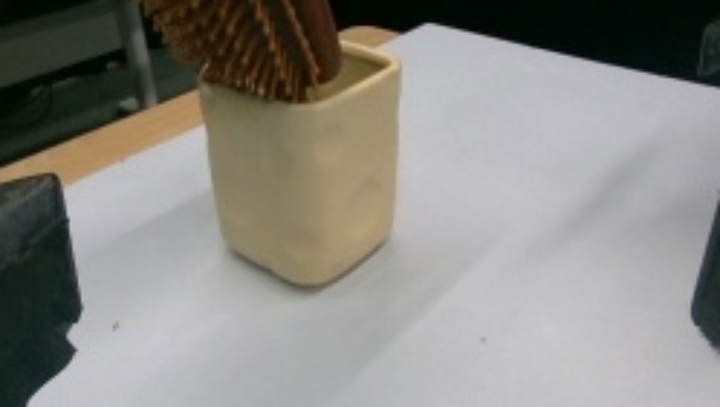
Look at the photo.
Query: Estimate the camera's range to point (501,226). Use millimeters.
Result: Approximately 391 mm
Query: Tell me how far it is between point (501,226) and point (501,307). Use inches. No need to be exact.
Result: Approximately 3 in
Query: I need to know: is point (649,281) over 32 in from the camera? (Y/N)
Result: N
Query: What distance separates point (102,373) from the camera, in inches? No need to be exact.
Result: Approximately 11 in
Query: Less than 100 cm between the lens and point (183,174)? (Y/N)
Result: Y
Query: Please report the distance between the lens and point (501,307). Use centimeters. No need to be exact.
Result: Approximately 33 cm
